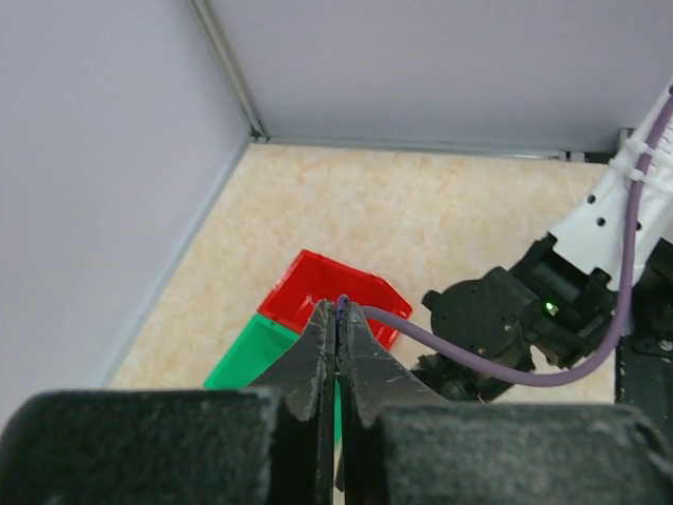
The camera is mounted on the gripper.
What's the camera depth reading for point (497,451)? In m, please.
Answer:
about 0.032 m
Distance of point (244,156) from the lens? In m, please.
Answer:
about 0.972 m
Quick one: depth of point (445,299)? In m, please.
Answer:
about 0.314 m
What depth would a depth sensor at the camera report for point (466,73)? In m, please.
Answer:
about 0.772 m
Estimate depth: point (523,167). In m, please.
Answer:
about 0.781 m
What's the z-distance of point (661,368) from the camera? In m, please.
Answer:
about 0.543 m
